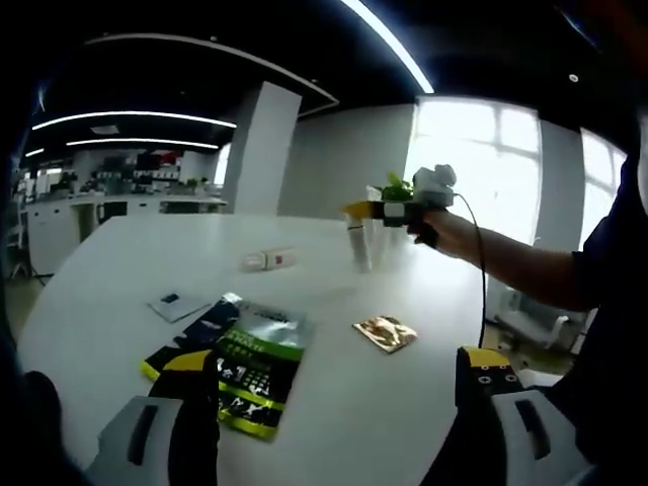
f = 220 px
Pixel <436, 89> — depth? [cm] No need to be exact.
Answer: 192
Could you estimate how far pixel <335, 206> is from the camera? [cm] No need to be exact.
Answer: 307
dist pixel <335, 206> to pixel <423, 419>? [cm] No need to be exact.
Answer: 307
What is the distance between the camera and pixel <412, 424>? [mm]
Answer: 112
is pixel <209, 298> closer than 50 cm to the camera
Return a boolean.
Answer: True
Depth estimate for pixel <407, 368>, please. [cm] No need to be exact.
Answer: 18
